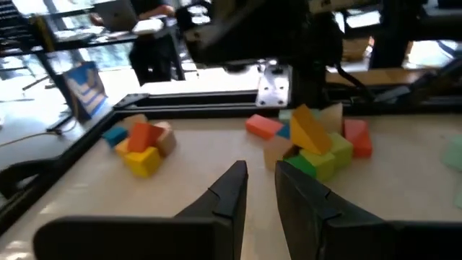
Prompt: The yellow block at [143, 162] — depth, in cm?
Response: ~30.9 centimetres

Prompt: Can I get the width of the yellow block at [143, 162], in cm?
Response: ~4.4 centimetres

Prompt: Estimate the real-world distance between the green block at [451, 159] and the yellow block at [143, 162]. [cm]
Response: ~36.7 centimetres

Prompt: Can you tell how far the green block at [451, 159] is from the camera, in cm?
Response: ~25.9 centimetres

